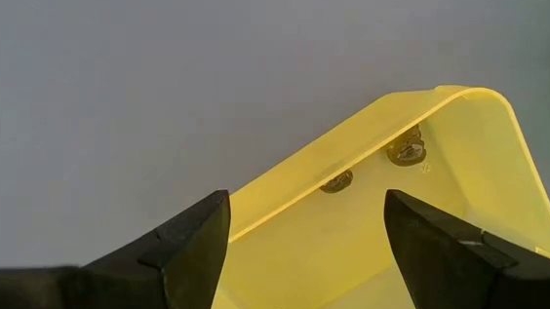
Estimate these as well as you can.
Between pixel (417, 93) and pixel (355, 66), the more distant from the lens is pixel (355, 66).
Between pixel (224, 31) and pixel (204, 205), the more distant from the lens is pixel (224, 31).
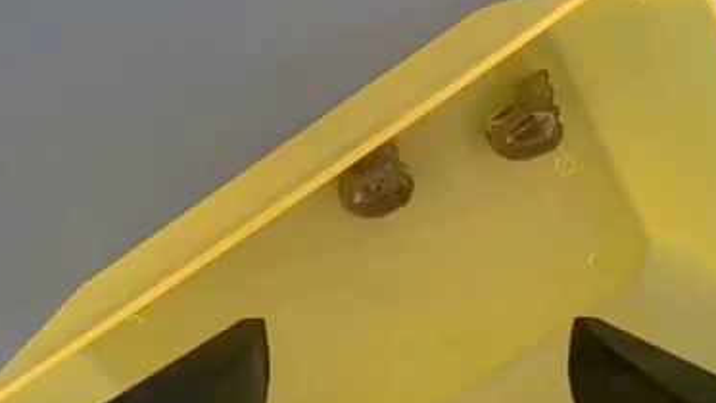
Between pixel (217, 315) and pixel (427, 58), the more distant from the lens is pixel (217, 315).
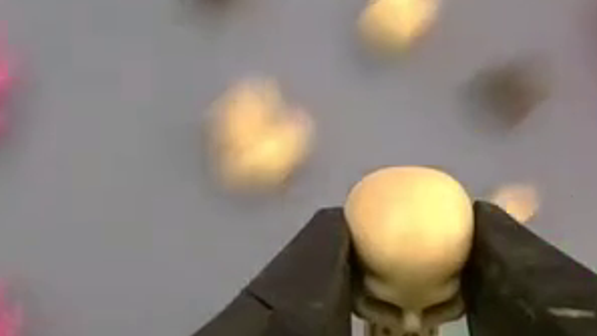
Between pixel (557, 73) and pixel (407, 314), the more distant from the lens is pixel (557, 73).
